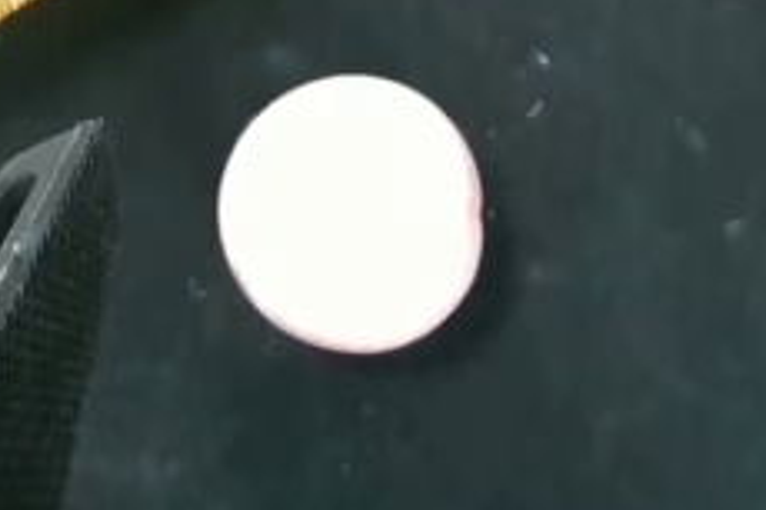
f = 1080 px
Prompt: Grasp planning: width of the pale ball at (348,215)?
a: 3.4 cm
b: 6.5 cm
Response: b

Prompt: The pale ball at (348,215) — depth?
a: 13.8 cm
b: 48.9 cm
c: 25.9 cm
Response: c

